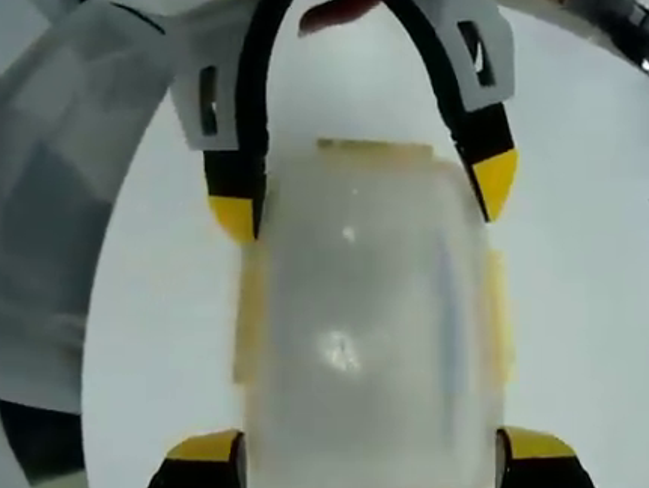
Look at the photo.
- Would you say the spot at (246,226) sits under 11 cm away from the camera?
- No.
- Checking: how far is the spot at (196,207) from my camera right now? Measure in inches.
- Estimated at 9.3 in.
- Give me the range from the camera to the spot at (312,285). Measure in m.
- I'd estimate 0.181 m.
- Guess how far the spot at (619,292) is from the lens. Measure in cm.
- Close to 18.9 cm.
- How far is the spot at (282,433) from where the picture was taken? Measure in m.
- 0.152 m, roughly.
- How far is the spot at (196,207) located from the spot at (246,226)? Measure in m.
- I'd say 0.107 m.
